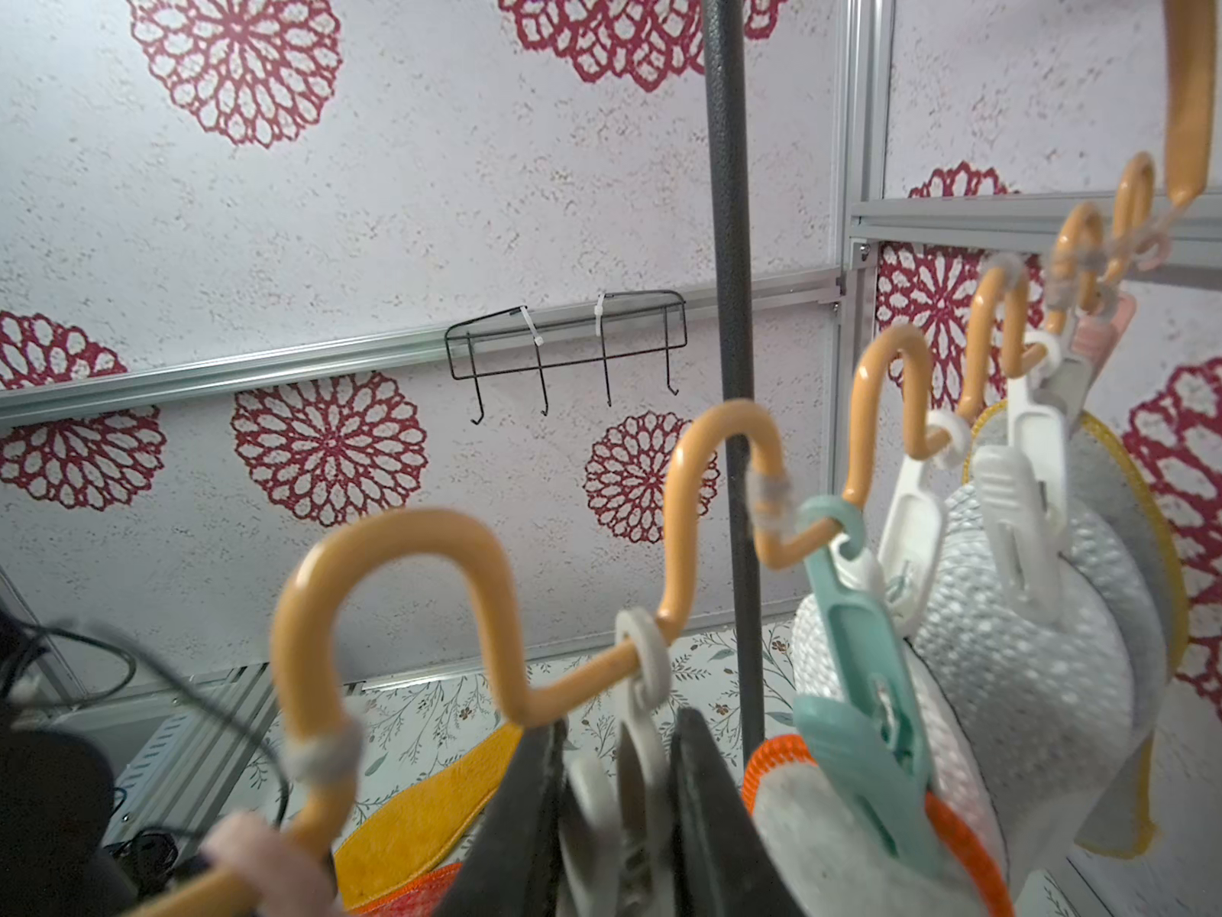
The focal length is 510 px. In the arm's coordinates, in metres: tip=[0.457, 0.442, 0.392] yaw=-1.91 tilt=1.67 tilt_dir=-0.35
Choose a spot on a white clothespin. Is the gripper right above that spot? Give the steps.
White clothespin: at (638, 763)
Spot straight below the gripper: (619, 741)
Gap right in the image ≈ 0.004 m
Gap up in the image ≈ -0.010 m
Image right, in the arm's axes = (cos(yaw), sin(yaw)) = (cos(-1.91), sin(-1.91)) = (-0.333, -0.943)
Image up, in the arm's axes = (-sin(yaw), cos(yaw)) = (0.943, -0.333)
Move = gap right * image right + gap up * image up = 0.004 * (-0.333, -0.943) + (-0.010) * (0.943, -0.333) = (-0.011, 0.000) m
Target = tip + move = (0.457, 0.442) + (-0.011, 0.000) = (0.446, 0.442) m
Distance to move = sqrt((-0.011)^2 + 0.000^2) = 0.011 m
Lined up (within 0.02 m)? 0.011 < 0.02, so yes
